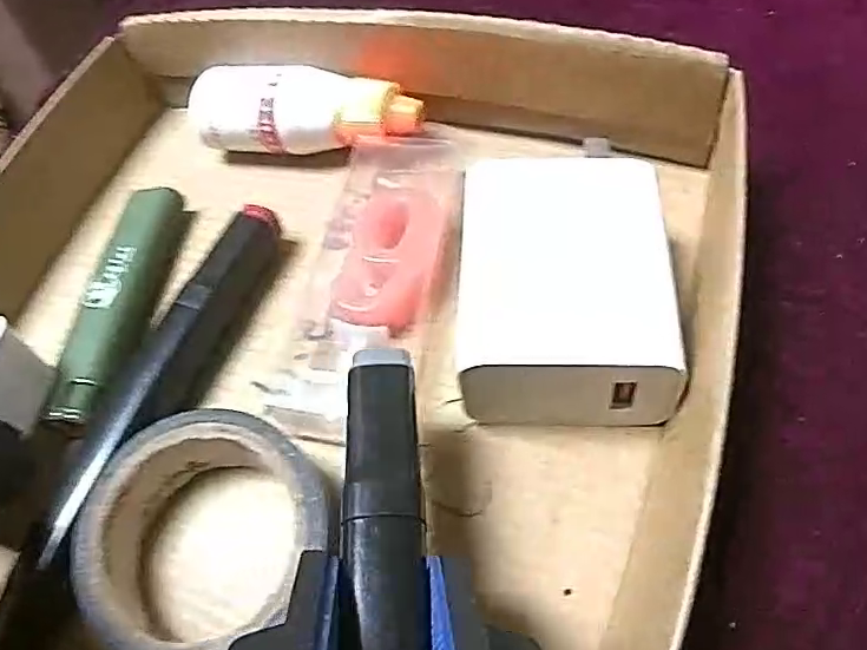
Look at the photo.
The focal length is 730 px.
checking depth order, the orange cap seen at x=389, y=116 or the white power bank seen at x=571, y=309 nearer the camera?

The white power bank.

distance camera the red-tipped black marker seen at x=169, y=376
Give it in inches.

Approx. 6.8 in.

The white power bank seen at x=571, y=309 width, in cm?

Approx. 4.6 cm.

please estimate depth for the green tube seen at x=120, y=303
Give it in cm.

Approx. 18.8 cm.

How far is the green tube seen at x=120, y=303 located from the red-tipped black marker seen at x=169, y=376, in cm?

Approx. 3.2 cm.

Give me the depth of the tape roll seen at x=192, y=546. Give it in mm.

Approx. 162 mm.

